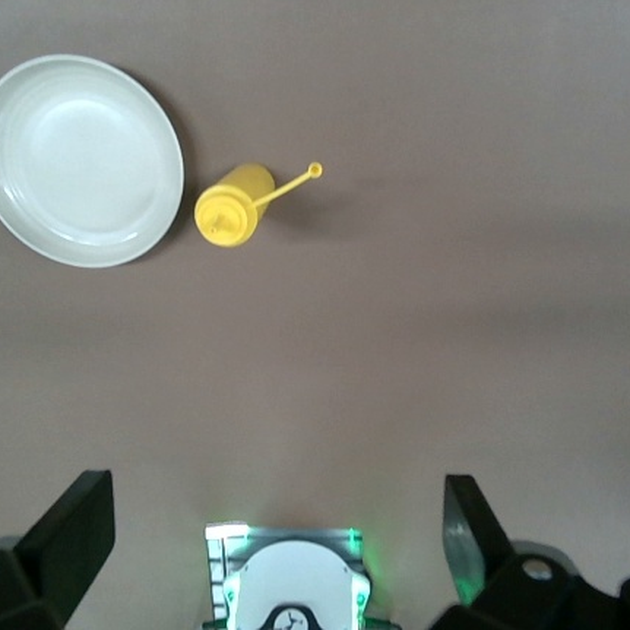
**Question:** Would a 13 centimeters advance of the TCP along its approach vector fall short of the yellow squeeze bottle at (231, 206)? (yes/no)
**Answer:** yes

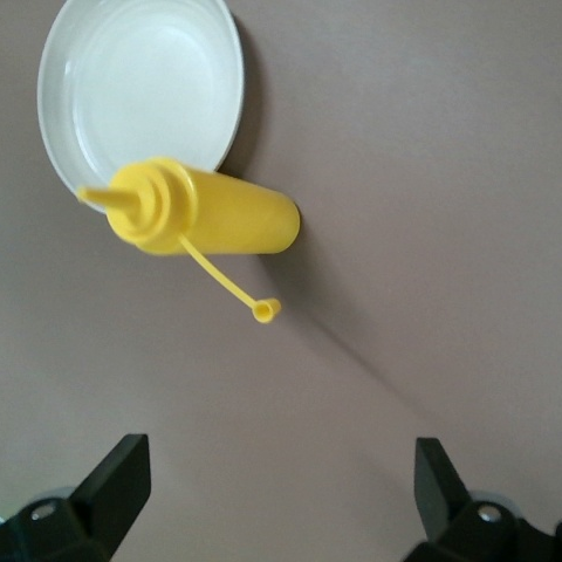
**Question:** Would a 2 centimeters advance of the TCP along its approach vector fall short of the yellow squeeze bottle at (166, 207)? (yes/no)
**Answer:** yes

